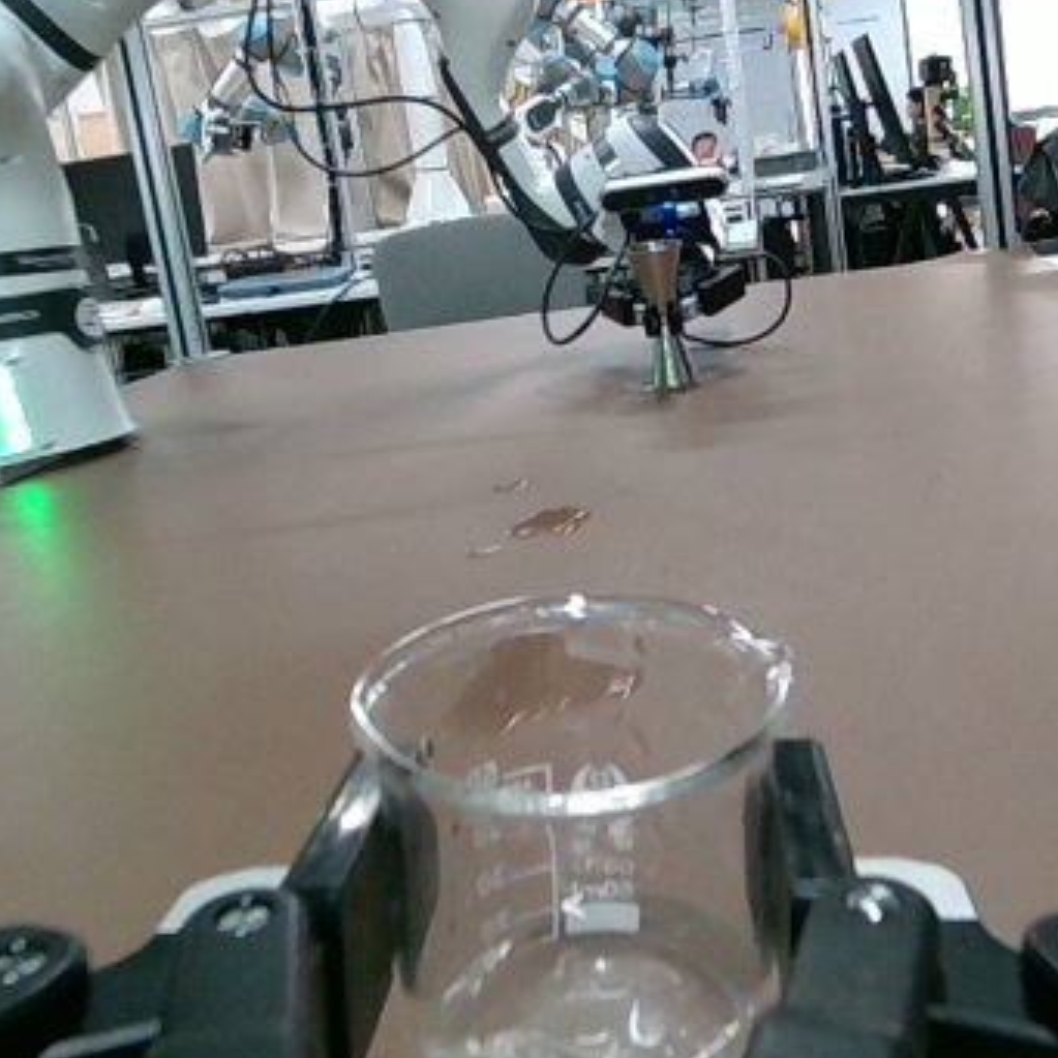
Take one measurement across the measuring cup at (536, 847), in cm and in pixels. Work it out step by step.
Real span ~ 4.0 cm
Opposite edges: (401, 847), (764, 847)
Apparent span = 764 - 401 = 363 px
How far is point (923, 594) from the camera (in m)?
0.50
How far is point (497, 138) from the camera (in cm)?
111.2
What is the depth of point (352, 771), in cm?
14.7
